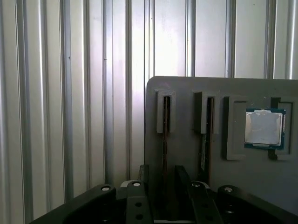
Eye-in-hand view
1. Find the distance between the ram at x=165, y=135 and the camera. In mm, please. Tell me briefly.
Approximately 156 millimeters.
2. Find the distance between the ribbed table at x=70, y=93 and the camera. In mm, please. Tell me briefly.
Approximately 175 millimeters.
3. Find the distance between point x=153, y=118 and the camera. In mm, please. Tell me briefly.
Approximately 170 millimeters.
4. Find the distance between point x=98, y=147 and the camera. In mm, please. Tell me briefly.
Approximately 177 millimeters.
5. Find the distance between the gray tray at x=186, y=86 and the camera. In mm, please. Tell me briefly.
Approximately 169 millimeters.
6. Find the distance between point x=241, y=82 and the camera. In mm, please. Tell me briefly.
Approximately 170 millimeters.
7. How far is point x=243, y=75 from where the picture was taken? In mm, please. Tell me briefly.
It's about 177 millimeters away.
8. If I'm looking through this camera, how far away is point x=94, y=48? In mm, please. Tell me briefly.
Depth: 172 millimeters.
